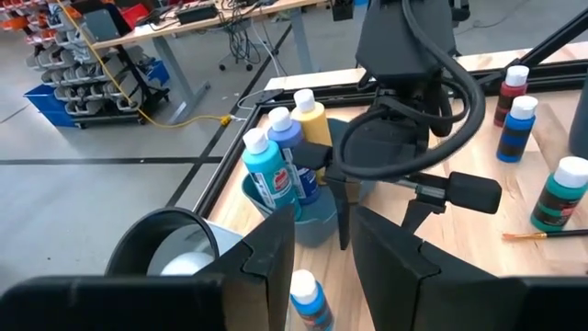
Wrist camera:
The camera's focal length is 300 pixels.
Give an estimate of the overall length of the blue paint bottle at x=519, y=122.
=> 4.0 inches
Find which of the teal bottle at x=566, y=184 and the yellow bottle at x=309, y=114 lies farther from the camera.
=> the yellow bottle
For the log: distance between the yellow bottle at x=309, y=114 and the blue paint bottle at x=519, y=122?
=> 11.5 inches
